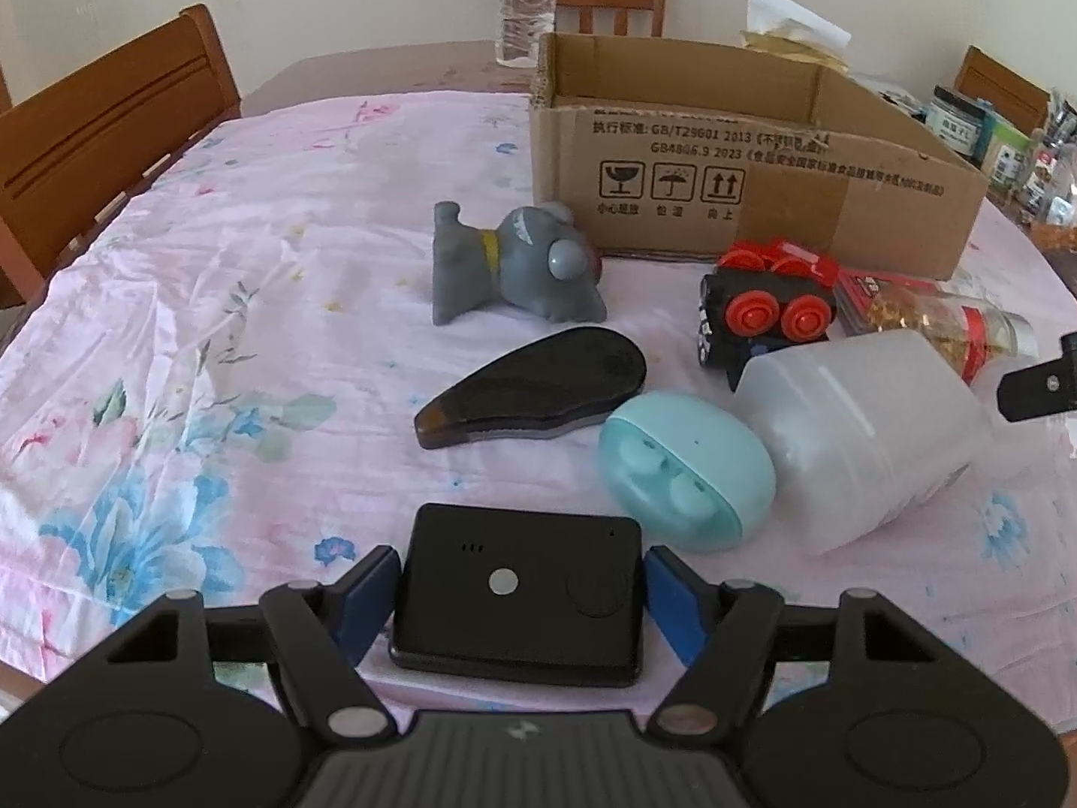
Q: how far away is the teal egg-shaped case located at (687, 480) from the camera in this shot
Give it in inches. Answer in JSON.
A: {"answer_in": 6.2}
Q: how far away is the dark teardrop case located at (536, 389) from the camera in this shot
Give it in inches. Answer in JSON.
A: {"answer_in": 7.6}
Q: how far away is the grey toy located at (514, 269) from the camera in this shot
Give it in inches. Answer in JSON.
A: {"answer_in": 8.3}
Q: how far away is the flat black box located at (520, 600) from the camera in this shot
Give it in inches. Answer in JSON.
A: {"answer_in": 5.4}
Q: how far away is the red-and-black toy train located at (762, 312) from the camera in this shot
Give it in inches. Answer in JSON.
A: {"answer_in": 6.9}
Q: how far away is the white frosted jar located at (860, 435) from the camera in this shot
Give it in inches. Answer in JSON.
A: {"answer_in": 5.6}
